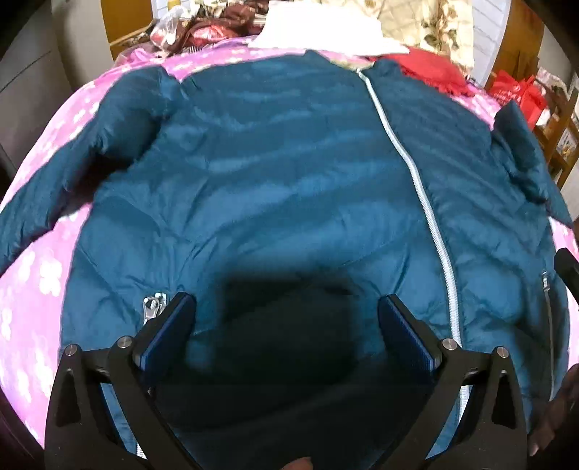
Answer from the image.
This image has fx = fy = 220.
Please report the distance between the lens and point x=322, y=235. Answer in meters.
About 0.13 meters
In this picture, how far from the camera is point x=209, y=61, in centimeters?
About 35 centimeters
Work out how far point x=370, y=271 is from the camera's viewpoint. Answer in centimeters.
About 12 centimeters
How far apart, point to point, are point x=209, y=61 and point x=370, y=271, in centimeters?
About 51 centimeters
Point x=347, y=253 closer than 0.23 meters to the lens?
Yes
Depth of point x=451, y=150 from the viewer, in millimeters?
About 186 millimeters
